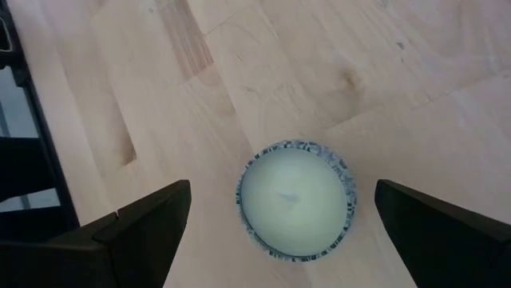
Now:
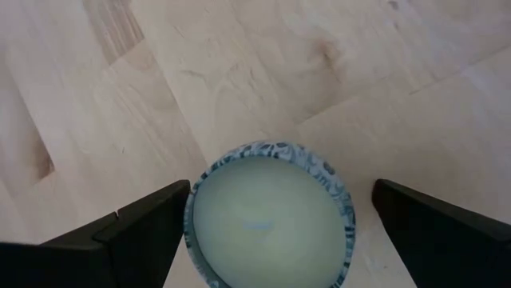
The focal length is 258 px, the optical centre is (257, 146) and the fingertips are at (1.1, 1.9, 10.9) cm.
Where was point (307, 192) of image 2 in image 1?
[325, 177]
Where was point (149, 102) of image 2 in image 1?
[213, 109]
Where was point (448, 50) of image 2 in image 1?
[440, 79]
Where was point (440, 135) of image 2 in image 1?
[433, 141]
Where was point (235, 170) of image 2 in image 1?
[278, 157]
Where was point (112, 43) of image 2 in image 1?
[188, 65]
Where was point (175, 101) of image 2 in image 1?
[233, 108]
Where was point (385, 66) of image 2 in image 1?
[393, 89]
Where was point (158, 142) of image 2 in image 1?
[218, 138]
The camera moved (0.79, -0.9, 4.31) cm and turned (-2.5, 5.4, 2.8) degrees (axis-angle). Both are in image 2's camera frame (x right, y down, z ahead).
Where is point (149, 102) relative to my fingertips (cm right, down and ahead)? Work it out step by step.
In image 1: (213, 109)
Lens distortion: small
Corrected for the turn = (213, 109) rotated by (2.5, -5.4, -2.8) degrees = (185, 99)
Parallax in x = 185 - 149 = 36 px
Pixels from centre = 185 - 257 = -72 px
Depth = (focal length * move right - pixels from centre * move ahead) / parallax = (258 * 0.79 - (-72) * 4.31) / 36 = (203.82 - (-310.32)) / 36 = 514.14 / 36 = 14.3 cm
Right of the camera = (x - centre x) * depth / focal length = (149 - 257) * 14.3 / 258 = -6.0 cm
Down from the camera = (y - centre y) * depth / focal length = (102 - 146) * 14.3 / 258 = -2.4 cm
From the fingertips = (right, down, depth) - fingertips = (-6.0, -2.4, 14.3) - (1.1, 1.9, 10.9) = (-7.1, -4.3, 3.4) cm
Would closing now pinch that exact spot? no
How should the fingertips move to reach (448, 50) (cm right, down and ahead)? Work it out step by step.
In image 1: (440, 79)
Lens distortion: small
Corrected for the turn = (440, 79) rotated by (2.5, -5.4, -2.8) degrees = (404, 63)
Parallax in x = 404 - 448 = -44 px
Pixels from centre = 404 - 257 = 147 px
Depth = (focal length * move right - pixels from centre * move ahead) / parallax = (258 * 0.79 - 147 * 4.31) / (-44) = (203.82 - 633.57) / (-44) = -429.75 / (-44) = 9.8 cm
Right of the camera = (x - centre x) * depth / focal length = (448 - 257) * 9.8 / 258 = 7.3 cm
Down from the camera = (y - centre y) * depth / focal length = (50 - 146) * 9.8 / 258 = -3.6 cm
From the fingertips = (right, down, depth) - fingertips = (7.3, -3.6, 9.8) - (1.1, 1.9, 10.9) = (6.2, -5.5, -1.1) cm
Would closing now pinch that exact spot? no
